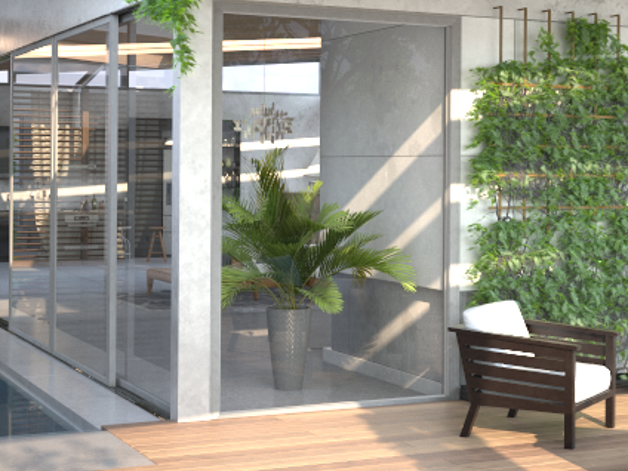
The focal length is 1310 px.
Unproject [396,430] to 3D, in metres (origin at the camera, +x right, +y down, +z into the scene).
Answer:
(0.50, 1.18, 8.03)

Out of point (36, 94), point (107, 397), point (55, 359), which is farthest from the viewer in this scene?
point (36, 94)

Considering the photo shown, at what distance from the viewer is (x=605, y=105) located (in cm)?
935

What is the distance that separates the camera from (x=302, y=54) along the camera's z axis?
8543mm

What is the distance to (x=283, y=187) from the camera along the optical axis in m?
8.54

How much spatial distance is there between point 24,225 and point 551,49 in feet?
18.5

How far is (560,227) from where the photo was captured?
9.05m

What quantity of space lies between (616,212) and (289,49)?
8.99 ft

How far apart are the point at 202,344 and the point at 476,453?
1.93 m

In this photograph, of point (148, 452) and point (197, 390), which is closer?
point (148, 452)

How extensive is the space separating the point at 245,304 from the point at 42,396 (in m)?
2.05

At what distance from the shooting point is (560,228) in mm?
9090

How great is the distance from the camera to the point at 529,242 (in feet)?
30.6

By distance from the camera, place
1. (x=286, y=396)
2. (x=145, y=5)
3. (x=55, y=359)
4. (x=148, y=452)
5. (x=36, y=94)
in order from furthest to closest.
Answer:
(x=36, y=94), (x=55, y=359), (x=286, y=396), (x=145, y=5), (x=148, y=452)

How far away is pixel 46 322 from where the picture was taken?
11581mm

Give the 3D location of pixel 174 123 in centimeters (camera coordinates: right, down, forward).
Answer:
(-88, -71, 828)

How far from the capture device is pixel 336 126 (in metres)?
8.67

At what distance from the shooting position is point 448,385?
9.08 meters

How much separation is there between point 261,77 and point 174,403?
7.01 ft

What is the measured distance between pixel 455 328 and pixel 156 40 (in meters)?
2.90

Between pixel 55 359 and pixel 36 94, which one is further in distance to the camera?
pixel 36 94

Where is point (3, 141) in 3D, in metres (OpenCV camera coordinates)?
(-5.27, -1.61, 22.44)

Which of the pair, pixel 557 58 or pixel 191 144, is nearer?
pixel 191 144
